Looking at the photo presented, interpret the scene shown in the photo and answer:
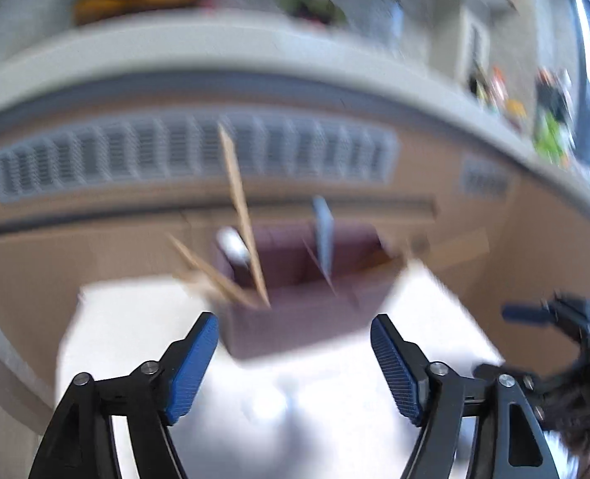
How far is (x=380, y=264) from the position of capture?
0.923 ft

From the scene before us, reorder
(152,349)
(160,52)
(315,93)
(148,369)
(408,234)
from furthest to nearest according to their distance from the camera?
1. (408,234)
2. (315,93)
3. (152,349)
4. (160,52)
5. (148,369)

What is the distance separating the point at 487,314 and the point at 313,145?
0.828 metres

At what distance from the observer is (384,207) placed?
1.349 feet

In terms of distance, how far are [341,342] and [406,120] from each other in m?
0.324

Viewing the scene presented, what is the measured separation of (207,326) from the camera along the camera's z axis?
0.330 ft

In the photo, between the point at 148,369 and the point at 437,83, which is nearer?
the point at 148,369

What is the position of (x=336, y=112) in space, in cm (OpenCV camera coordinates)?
(5.2, -16.1, 29.5)

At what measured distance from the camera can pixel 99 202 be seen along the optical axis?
25.0 cm

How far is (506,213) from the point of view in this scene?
593mm

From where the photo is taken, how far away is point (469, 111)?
326 millimetres

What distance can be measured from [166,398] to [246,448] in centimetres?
16.1

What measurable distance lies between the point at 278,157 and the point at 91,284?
1.045 ft

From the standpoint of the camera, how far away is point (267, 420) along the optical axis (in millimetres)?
185

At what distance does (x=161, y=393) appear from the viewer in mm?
61

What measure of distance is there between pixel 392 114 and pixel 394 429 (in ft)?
1.277

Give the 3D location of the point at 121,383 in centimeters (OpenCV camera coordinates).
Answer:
(-5.8, 4.8, 6.1)

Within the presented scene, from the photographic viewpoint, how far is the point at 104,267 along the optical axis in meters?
0.288

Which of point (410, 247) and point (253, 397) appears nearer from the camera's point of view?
point (253, 397)

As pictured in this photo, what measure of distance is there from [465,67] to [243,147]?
1023mm

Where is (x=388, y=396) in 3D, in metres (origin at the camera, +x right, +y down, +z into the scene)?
(0.097, 0.162, 0.216)

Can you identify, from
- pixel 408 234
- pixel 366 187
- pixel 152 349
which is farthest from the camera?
pixel 408 234
